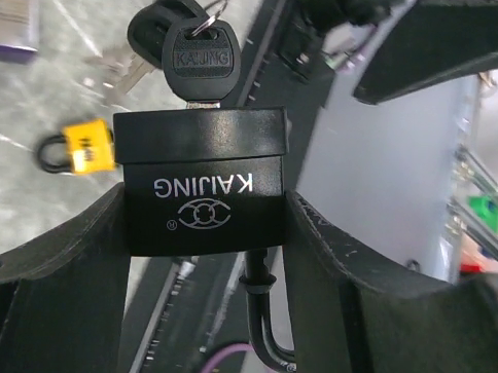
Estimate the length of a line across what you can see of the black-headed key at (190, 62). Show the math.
Real size ≈ 2.7 cm
Endpoints: (162, 62), (240, 62)
Size in the image = 240 - 162 = 78 px
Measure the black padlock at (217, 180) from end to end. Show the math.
Real size ≈ 5.0 cm
Endpoints: (125, 185), (282, 178)
Size in the image = √((282 - 125)² + (185 - 178)²) = 157 px
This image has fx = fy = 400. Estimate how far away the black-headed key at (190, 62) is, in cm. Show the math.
Distance = focal length × real size / size in the image = 400 × 2.7 / 78 = 13.8 cm
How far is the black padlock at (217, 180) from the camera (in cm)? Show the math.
Distance = focal length × real size / size in the image = 400 × 5.0 / 157 = 12.7 cm
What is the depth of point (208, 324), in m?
0.434
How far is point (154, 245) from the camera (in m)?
0.128
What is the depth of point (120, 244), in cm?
11.9
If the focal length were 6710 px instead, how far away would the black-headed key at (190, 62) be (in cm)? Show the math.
Distance = focal length × real size / size in the image = 6710 × 2.7 / 78 = 232.3 cm
